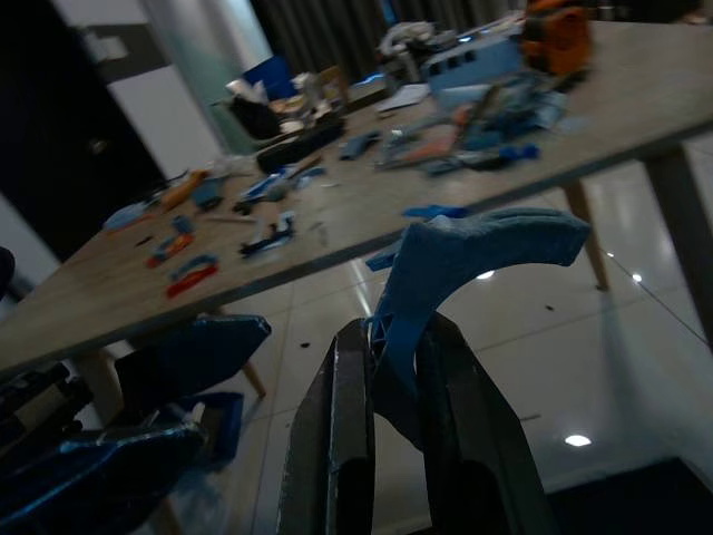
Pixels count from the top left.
Input: Compute the depth of the curved blue scrap at (468, 251) in camera coordinates. Roughly is fine. Write numbers in words.
Output: Nine centimetres
Input: What depth would a depth sensor at the camera report for pixel (181, 242)? Roughly is fine. Write numbers in words.
Output: Sixty-nine centimetres
Input: Pixel (354, 154) is how far from the camera? Roughly is fine. Write numbers in words.
Output: Seventy-three centimetres
Input: Find the distance between pixel (362, 181) and the camera. Roughly is fine. Write numbers in words.
Output: Sixty-one centimetres
Input: More than 79 centimetres between the camera and pixel (220, 253)?
Output: No
Input: How much distance separates the camera from pixel (196, 430)? Roughly is fine. Write numbers in words.
Output: Fourteen centimetres
Input: Roughly how far is pixel (181, 242) from the curved blue scrap at (468, 251) in the actual scene? Roughly is fine. Write numbers in words.
Output: Sixty-six centimetres
Input: Range to pixel (382, 347)? Roughly is fine. Write numbers in words.
Output: Nine centimetres
